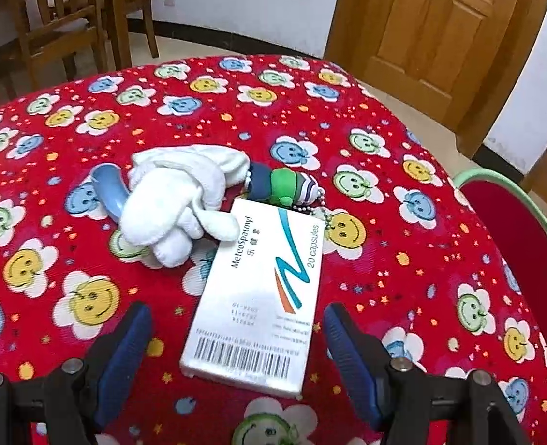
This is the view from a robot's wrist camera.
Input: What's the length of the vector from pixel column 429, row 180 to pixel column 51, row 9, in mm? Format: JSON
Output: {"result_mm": 1209}
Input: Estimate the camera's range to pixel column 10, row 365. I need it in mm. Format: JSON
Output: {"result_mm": 92}
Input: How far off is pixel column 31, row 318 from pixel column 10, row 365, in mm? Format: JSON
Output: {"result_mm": 29}
